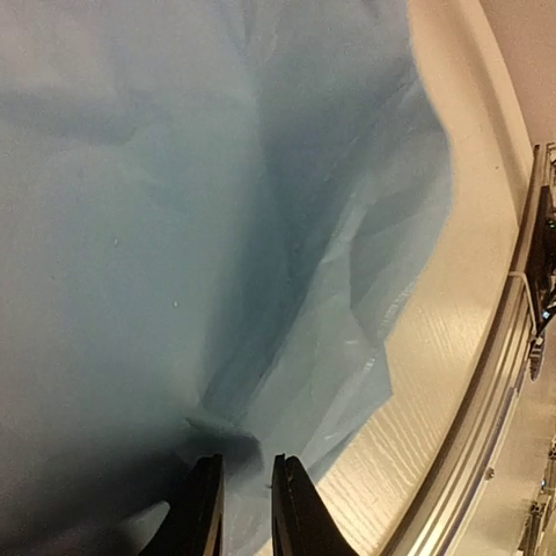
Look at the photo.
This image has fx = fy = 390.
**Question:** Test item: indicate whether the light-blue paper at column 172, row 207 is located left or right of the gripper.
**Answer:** The answer is left.

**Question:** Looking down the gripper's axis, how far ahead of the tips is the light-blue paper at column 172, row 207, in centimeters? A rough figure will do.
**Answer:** 5 cm forward.

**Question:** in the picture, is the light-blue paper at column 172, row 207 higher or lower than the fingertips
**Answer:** In the picture, the light-blue paper at column 172, row 207 appears higher than the fingertips.

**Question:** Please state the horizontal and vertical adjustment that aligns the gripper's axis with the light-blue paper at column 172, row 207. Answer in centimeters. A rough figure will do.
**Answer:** It's 2 cm left and 6 cm up in the gripper's frame.

